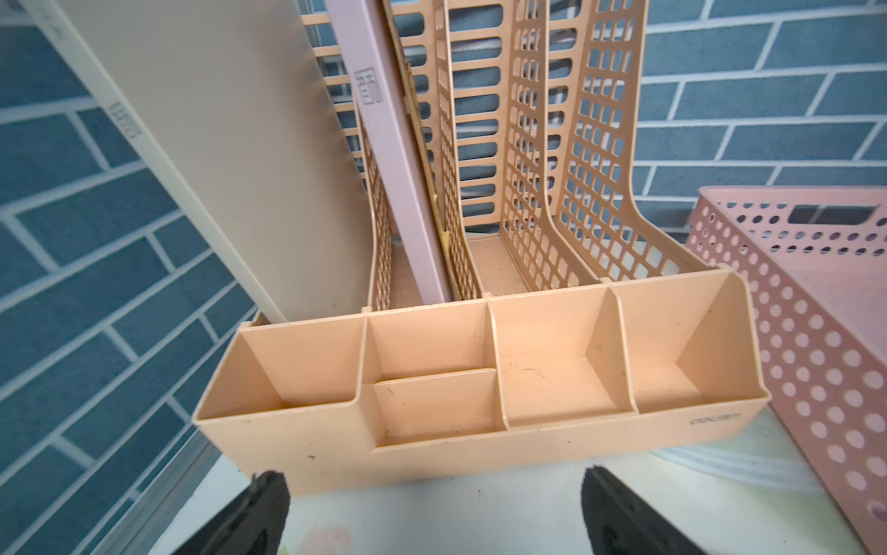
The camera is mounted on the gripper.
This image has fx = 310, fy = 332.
How far must I push the gripper forward so the fingertips line up with the desk organiser at pixel <528, 452>?
=> Roughly 6.9 cm
sideways move needed to align with the desk organiser at pixel <528, 452>?
=> Right by 5.9 cm
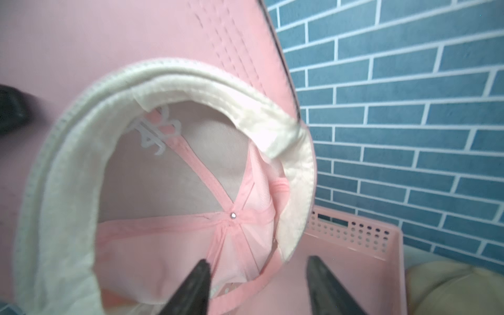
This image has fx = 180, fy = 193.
How far must I push the gripper forward so the fingertips line up with the cream sweatband at pixel <190, 79>?
=> Roughly 3.9 cm
sideways move needed to align with the cream sweatband at pixel <190, 79>?
=> Left by 3.5 cm
